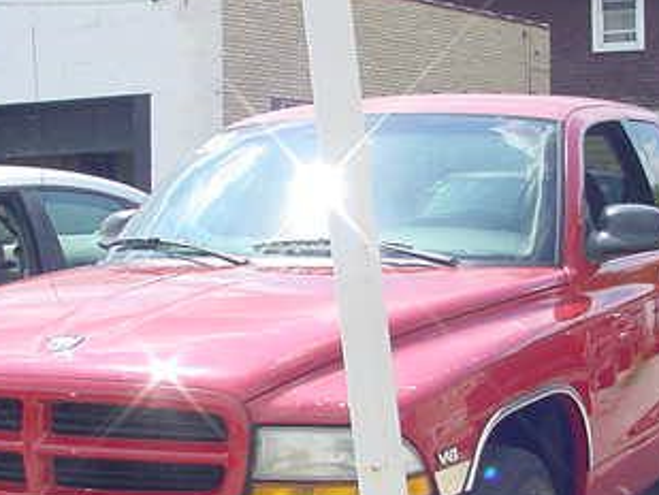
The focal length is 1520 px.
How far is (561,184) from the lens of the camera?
209 inches

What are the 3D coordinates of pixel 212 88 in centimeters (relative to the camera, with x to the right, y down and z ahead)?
(-148, -200, 1944)

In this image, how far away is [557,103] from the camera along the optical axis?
5888 millimetres

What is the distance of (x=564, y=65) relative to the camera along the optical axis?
99.7 ft

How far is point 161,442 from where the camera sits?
388 centimetres

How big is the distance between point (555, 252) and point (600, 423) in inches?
23.3

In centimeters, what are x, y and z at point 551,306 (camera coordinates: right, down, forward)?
(71, 19, 487)

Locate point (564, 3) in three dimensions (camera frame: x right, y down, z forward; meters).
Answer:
(4.65, -4.83, 30.32)

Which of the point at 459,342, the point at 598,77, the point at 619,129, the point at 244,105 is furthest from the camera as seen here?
the point at 598,77

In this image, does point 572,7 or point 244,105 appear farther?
point 572,7

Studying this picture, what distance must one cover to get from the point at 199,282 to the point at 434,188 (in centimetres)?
97

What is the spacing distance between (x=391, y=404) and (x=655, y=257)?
2584mm

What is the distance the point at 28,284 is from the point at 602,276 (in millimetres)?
1996

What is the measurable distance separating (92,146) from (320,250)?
16.0 m

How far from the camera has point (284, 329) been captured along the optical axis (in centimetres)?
415

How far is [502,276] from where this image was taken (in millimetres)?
4879

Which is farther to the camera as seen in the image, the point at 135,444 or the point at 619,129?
the point at 619,129

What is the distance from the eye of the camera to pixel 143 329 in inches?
167

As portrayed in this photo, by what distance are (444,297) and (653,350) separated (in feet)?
4.45

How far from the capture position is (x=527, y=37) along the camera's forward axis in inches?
1004

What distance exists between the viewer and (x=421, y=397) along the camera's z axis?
3918 mm

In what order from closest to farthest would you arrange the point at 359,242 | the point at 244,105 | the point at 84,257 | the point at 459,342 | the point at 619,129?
the point at 359,242 < the point at 459,342 < the point at 619,129 < the point at 84,257 < the point at 244,105

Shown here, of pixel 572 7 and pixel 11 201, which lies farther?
pixel 572 7
